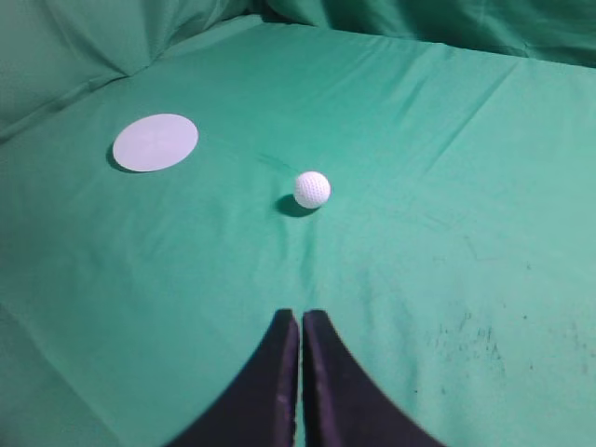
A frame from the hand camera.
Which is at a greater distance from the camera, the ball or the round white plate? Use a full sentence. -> Of the pair the ball and the round white plate, the one farther out is the round white plate.
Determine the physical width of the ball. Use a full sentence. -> From the image, the width of the ball is estimated at 4.0 centimetres.
